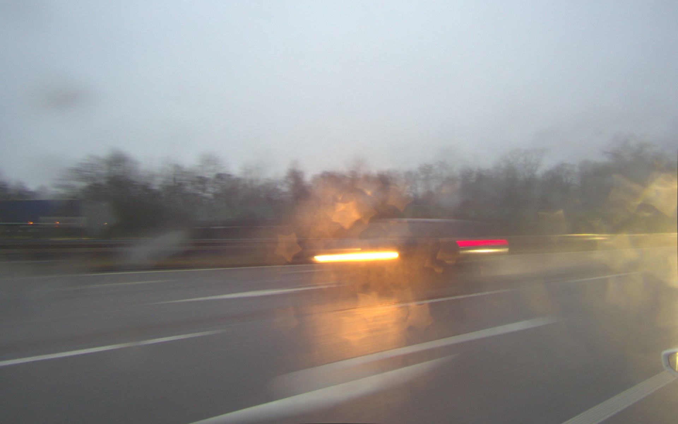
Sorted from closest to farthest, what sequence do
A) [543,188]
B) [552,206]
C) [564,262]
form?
[564,262] < [552,206] < [543,188]

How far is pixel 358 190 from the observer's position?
40.9m

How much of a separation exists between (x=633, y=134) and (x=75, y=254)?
39804 mm

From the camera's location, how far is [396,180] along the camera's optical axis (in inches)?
1584

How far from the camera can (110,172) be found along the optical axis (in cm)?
3800

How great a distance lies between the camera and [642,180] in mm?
30135

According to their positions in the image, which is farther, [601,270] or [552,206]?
[552,206]

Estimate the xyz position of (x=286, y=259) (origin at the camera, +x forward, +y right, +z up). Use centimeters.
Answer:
(1047, -166, -131)

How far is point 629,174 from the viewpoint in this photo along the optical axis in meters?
31.7

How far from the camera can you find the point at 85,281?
8779 mm

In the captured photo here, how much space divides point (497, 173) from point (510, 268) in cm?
3245

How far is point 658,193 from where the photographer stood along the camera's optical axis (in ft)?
100

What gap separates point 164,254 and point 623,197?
38237mm

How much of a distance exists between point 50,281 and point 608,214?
25.0m

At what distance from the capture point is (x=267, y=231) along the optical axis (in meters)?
10.9

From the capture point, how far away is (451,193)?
132ft

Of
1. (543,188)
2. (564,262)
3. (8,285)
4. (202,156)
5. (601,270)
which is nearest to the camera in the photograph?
(8,285)

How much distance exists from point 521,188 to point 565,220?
77.3 feet

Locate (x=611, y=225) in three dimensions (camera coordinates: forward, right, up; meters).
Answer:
(20.14, 15.64, -0.63)

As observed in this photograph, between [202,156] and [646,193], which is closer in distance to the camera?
[646,193]

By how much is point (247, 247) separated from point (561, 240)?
1602cm

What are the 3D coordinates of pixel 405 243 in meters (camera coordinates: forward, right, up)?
(7.70, 1.42, -0.62)

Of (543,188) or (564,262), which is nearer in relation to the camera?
(564,262)
